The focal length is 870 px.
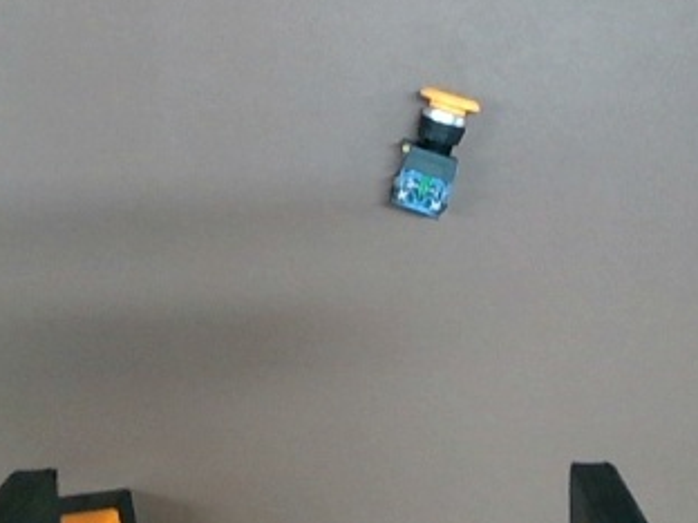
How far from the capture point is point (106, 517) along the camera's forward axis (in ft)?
1.914

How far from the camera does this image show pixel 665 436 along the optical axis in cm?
59.3

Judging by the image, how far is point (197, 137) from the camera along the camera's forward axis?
56.4cm

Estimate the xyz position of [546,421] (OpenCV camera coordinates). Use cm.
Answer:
(13.4, 10.7, 59.5)

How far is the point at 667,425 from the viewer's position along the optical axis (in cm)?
59.1

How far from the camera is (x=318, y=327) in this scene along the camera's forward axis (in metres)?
0.588

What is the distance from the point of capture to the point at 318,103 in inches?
21.91

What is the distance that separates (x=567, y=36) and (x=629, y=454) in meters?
0.284

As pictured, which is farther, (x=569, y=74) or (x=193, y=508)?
(x=193, y=508)

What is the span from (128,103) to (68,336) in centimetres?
16.3

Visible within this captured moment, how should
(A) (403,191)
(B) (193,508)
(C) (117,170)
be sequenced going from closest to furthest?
(A) (403,191), (C) (117,170), (B) (193,508)

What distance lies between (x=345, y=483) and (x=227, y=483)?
3.20 inches

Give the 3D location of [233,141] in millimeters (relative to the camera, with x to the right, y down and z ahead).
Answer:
(-75, -79, 564)

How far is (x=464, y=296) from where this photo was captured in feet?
1.901

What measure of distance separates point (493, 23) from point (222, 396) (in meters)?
0.307

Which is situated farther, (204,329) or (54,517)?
(204,329)

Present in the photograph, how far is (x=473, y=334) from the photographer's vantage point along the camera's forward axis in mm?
585

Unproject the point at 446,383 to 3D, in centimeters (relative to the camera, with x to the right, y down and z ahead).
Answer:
(6.6, 8.1, 59.3)

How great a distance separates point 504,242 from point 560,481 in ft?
0.559

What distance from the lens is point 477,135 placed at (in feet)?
1.826

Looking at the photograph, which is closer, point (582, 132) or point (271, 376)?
point (582, 132)

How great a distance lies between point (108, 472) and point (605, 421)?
0.340 m

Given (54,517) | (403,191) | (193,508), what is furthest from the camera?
(193,508)
